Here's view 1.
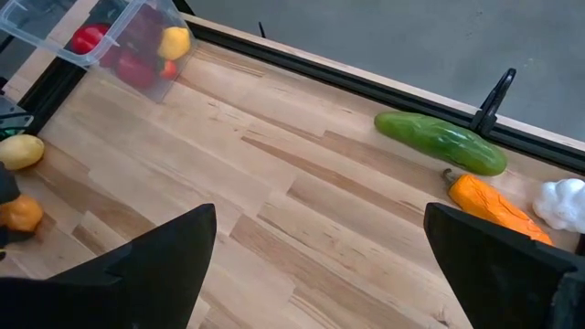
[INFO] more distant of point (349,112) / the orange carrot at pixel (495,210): point (349,112)
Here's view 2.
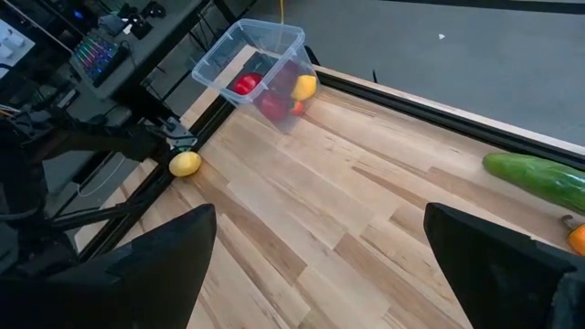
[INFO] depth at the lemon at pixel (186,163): 71.1 cm
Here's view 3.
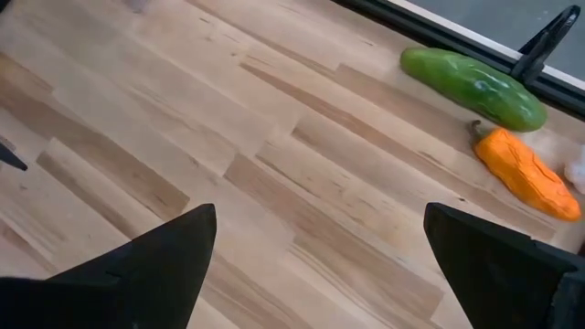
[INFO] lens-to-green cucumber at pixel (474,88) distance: 31.4 cm
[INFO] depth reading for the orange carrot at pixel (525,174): 29.8 cm
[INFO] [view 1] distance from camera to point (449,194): 36.4 cm
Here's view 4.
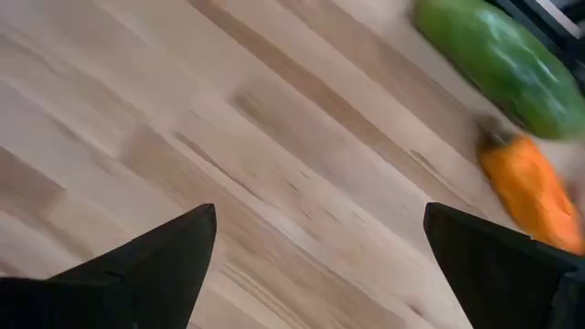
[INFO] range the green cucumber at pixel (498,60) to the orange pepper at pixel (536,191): 10.5 cm
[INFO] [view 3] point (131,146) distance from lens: 39.9 cm
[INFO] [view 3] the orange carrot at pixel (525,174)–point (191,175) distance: 37.7 cm
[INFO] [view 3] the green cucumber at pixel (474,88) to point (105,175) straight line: 46.6 cm
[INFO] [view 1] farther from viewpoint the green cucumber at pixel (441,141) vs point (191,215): the green cucumber at pixel (441,141)
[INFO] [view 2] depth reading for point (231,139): 74.2 cm
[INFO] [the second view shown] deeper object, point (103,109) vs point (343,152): point (103,109)
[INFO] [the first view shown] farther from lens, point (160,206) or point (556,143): point (160,206)
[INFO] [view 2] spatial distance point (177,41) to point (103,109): 36.2 cm
